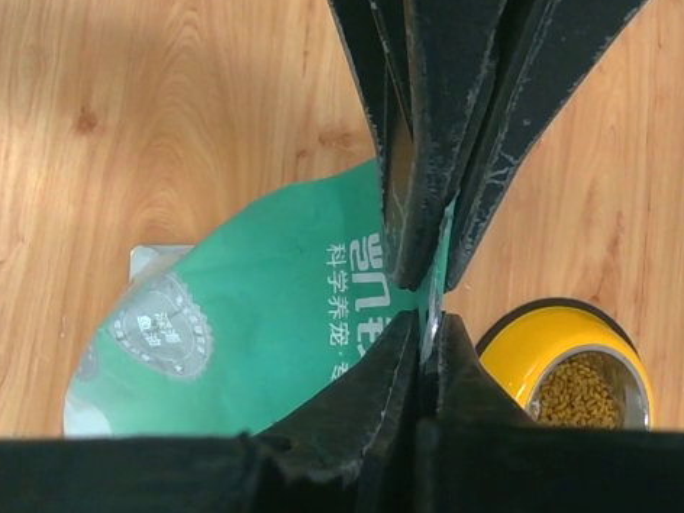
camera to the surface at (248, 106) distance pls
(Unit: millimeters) 464 mm
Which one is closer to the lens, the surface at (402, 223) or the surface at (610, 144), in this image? the surface at (402, 223)
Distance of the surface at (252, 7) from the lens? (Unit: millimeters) 465 mm
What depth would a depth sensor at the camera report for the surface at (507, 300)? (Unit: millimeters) 530 mm
